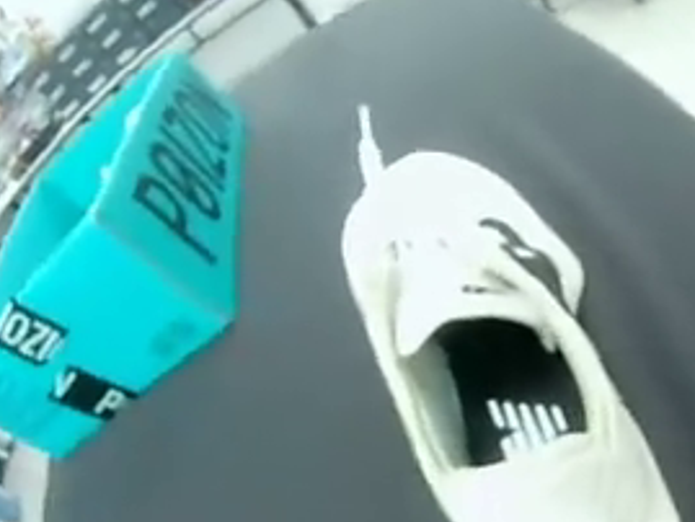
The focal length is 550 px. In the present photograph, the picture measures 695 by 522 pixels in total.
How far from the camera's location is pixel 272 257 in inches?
18.92

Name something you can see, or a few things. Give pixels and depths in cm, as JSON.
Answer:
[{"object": "sneaker", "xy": [499, 414], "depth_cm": 22.9}]

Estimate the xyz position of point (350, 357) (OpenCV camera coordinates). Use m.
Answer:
(0.001, 0.062, 0.352)

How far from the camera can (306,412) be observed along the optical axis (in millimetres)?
345

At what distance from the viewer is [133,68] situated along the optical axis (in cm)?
253.9

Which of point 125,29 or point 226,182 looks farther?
point 125,29

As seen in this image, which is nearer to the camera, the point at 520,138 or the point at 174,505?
the point at 174,505

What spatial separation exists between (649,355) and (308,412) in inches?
8.34

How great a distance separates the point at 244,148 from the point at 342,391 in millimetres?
432

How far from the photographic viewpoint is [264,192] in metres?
0.568

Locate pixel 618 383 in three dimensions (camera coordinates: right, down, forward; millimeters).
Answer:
(133, 57, 239)

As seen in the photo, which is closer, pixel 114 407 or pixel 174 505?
pixel 174 505

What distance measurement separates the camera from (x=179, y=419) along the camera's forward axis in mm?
425

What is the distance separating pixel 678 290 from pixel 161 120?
1.574ft

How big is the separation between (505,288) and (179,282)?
29.0 cm

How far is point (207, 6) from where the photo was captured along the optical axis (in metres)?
2.394

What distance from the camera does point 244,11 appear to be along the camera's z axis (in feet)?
9.368

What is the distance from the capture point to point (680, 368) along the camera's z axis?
225 mm
